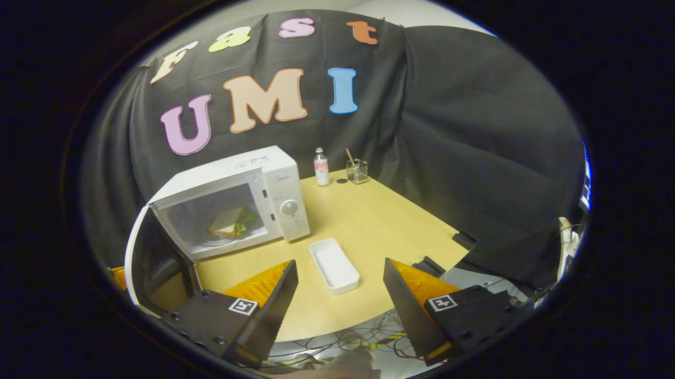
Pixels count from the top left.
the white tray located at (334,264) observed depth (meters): 0.382
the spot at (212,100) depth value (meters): 0.461
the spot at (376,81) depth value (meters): 0.701
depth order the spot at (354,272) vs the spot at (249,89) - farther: spot at (249,89)
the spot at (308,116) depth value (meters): 0.700
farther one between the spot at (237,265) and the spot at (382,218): spot at (382,218)
